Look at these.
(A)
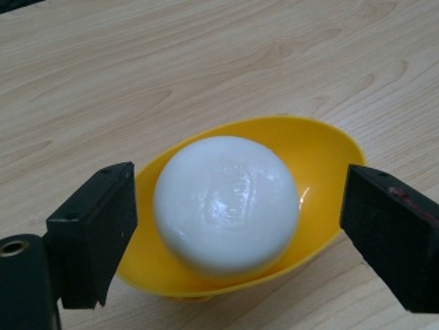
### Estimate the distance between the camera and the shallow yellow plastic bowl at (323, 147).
About 15.7 centimetres

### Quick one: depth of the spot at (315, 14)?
About 28.1 centimetres

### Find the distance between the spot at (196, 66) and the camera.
About 25.1 centimetres

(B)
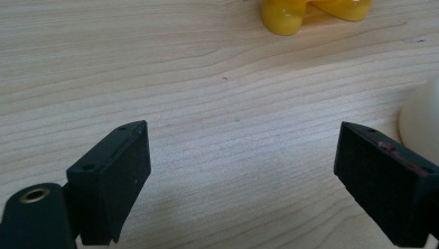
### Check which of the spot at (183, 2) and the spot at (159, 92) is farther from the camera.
The spot at (183, 2)

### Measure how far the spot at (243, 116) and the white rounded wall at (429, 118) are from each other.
About 9.1 centimetres

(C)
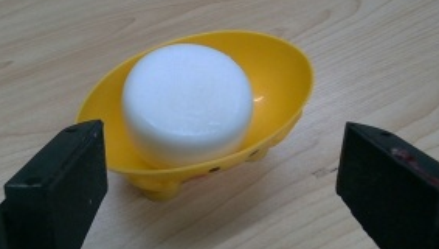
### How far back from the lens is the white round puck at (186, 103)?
About 15.5 centimetres

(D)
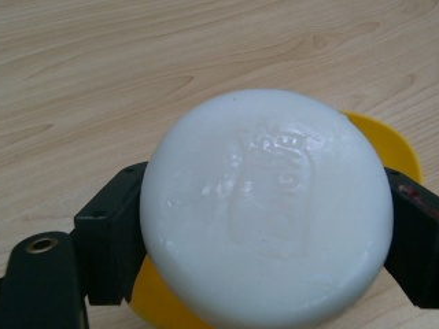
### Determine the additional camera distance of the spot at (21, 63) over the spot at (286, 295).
About 15.5 centimetres

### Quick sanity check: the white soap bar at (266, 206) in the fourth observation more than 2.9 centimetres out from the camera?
Yes

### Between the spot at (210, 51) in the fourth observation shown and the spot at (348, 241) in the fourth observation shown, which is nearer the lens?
The spot at (348, 241) in the fourth observation shown

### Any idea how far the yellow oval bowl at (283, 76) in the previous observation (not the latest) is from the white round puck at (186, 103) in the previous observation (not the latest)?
About 6.7 centimetres

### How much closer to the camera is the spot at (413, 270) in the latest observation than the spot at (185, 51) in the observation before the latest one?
10.0 centimetres

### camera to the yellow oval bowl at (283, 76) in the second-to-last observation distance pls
About 19.5 centimetres

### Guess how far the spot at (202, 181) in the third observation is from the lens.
About 20.6 centimetres

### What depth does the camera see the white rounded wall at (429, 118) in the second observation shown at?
About 11.7 centimetres

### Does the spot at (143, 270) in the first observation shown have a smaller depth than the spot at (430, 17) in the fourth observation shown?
Yes

